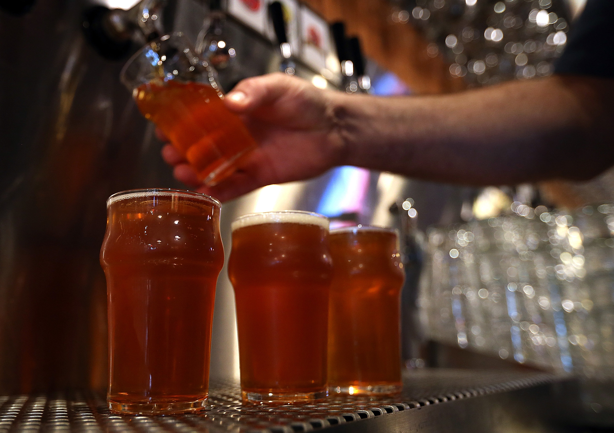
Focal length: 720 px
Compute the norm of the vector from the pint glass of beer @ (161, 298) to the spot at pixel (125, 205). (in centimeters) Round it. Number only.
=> 7
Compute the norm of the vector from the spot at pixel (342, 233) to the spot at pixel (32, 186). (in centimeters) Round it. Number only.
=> 28
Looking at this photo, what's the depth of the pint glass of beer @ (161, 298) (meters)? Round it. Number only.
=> 0.48
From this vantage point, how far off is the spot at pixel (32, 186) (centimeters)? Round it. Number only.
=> 64
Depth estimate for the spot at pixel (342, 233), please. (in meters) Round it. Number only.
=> 0.62
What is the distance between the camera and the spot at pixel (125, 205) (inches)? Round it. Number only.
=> 19
